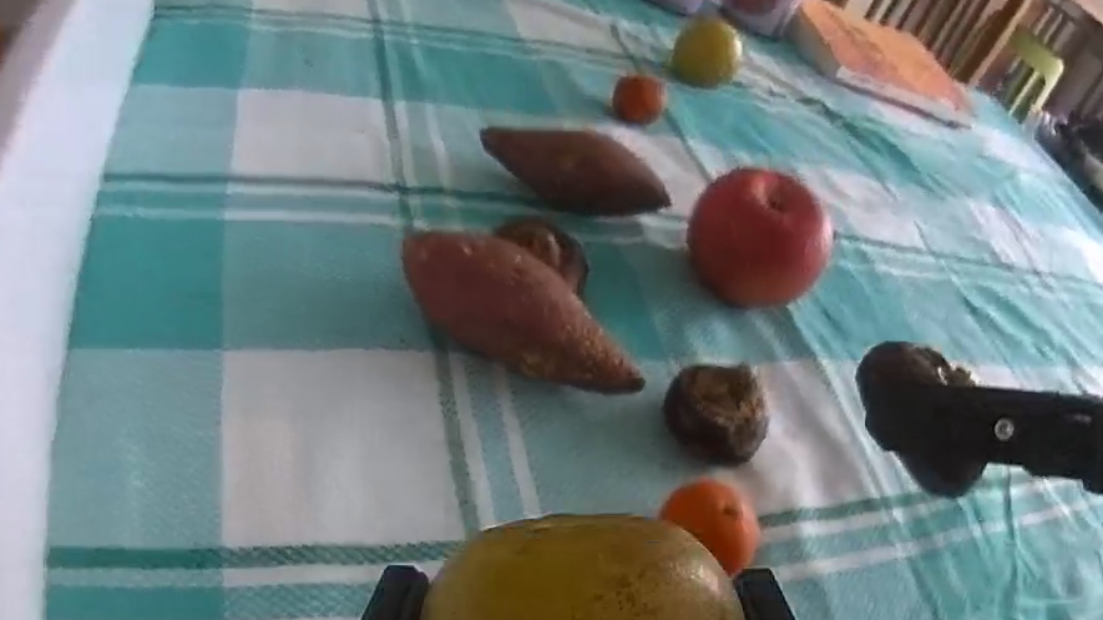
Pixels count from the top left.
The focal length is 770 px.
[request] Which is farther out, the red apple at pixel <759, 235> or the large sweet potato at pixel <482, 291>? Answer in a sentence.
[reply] Ranking the red apple at pixel <759, 235> and the large sweet potato at pixel <482, 291> by depth, the farther comes out as the red apple.
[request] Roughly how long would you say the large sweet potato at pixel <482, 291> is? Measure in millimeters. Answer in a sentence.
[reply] In real life, the large sweet potato at pixel <482, 291> is about 95 millimetres long.
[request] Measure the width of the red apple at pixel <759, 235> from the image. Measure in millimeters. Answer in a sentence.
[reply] A gripper closing on the red apple at pixel <759, 235> needs an opening of about 66 millimetres.
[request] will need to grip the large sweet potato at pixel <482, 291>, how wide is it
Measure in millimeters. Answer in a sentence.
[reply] The breadth of the large sweet potato at pixel <482, 291> is about 37 millimetres.
